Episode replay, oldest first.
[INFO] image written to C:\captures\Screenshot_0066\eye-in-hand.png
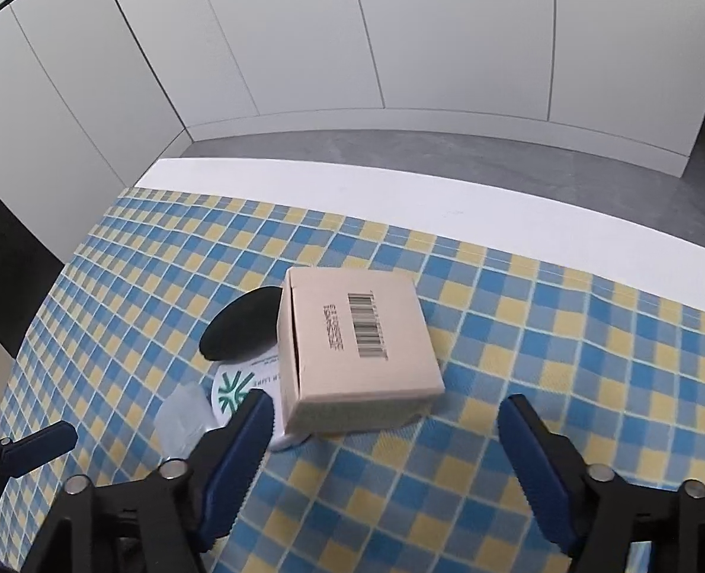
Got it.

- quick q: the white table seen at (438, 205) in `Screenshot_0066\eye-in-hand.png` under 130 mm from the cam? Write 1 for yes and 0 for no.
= 0
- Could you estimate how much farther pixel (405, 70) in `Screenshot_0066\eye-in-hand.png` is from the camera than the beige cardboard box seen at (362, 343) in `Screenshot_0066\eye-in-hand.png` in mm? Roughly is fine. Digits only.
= 737
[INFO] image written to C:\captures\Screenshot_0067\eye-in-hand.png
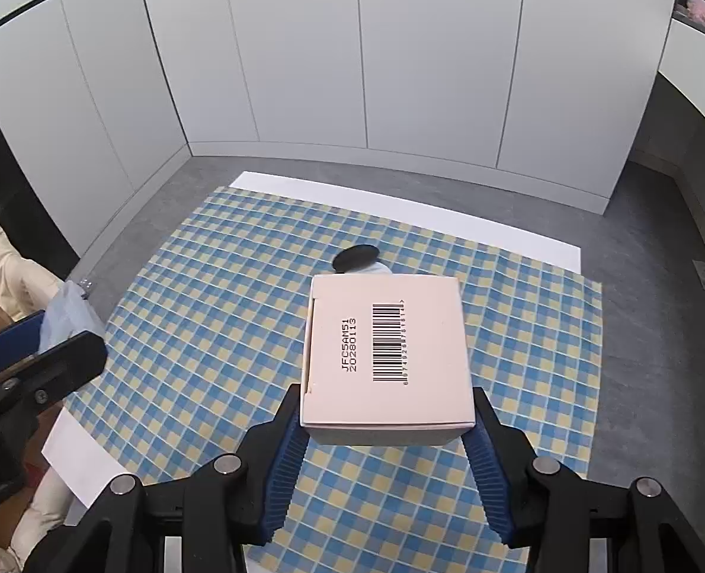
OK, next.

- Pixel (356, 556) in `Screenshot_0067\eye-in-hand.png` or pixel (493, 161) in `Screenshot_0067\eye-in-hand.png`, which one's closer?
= pixel (356, 556) in `Screenshot_0067\eye-in-hand.png`
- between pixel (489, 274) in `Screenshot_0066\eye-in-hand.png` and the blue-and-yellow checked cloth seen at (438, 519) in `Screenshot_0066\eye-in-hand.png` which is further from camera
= pixel (489, 274) in `Screenshot_0066\eye-in-hand.png`
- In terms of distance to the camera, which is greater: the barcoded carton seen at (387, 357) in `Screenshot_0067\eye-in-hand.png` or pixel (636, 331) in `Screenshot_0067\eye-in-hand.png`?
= pixel (636, 331) in `Screenshot_0067\eye-in-hand.png`
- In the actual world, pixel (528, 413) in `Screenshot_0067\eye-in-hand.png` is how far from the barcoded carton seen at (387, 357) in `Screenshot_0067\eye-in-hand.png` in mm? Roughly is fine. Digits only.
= 269
